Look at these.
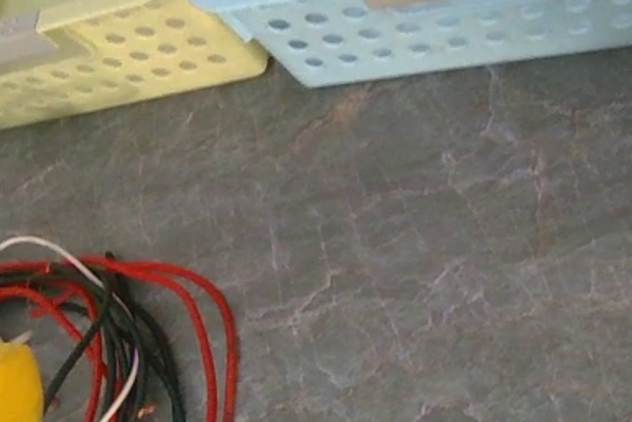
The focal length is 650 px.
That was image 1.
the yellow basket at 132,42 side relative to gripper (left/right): left
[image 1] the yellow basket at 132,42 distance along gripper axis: 18.6 centimetres
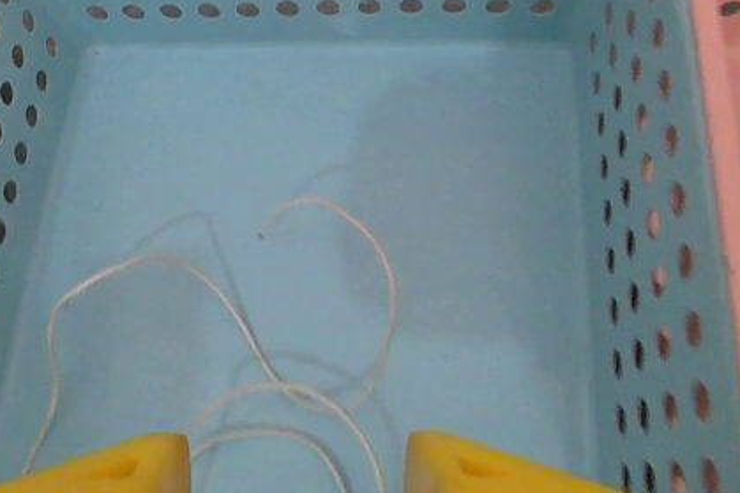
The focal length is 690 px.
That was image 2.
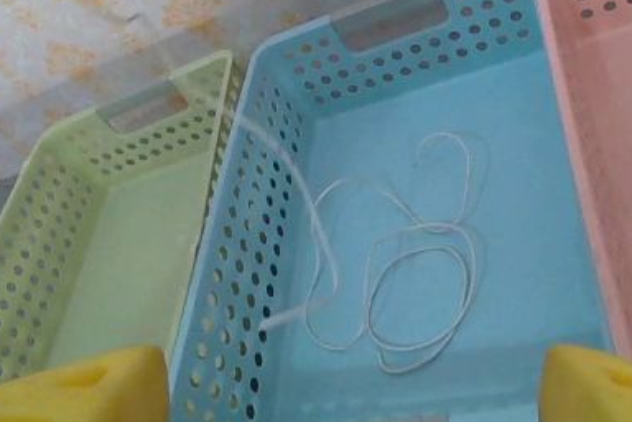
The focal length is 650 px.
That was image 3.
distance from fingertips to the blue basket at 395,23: 37.8 centimetres
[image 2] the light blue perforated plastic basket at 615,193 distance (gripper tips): 14.5 centimetres
